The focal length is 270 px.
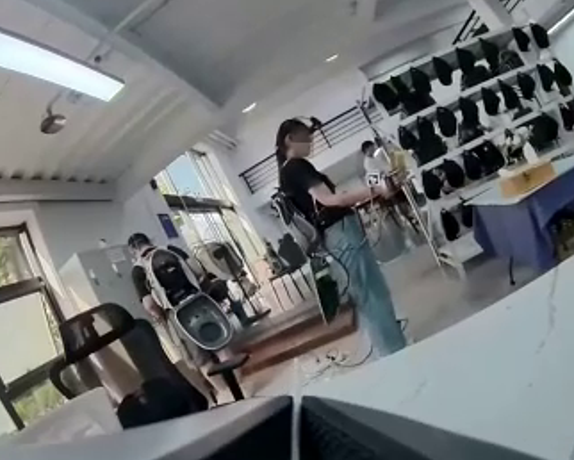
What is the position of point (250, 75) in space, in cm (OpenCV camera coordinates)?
(-41.7, -174.5, 287.8)

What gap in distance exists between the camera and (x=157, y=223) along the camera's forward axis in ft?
13.172

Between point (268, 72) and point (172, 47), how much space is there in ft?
3.807

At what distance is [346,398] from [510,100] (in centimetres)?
282.1

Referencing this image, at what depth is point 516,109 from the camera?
190.0cm

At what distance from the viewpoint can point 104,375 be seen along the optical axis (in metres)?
0.901

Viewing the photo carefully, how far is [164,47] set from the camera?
77.01 inches

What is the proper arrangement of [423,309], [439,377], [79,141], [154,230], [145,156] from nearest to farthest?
[439,377], [423,309], [79,141], [145,156], [154,230]

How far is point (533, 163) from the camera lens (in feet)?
4.405

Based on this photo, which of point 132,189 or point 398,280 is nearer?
point 398,280

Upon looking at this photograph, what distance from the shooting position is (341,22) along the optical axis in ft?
8.681

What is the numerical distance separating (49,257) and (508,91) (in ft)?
14.983

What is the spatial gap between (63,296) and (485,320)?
3.183 m

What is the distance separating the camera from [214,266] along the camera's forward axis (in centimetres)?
374.2

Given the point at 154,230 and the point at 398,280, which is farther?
the point at 154,230

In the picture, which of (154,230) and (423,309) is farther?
(154,230)

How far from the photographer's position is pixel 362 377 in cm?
33.6

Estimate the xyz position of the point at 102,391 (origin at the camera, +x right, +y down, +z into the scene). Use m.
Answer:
(-0.495, 0.408, 0.555)

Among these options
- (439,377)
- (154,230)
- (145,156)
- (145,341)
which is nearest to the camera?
(439,377)

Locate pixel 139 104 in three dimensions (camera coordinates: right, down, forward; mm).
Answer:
(-1463, -1283, 2450)

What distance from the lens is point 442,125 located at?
2004 millimetres

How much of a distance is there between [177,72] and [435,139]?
2305 mm

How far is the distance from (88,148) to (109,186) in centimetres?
90.1
